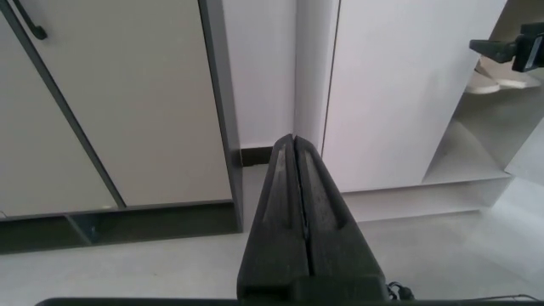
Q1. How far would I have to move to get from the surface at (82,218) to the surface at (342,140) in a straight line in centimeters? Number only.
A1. 58.4

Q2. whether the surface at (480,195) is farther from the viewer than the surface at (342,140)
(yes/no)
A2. Yes.

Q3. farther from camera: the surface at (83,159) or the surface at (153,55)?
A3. surface at (83,159)

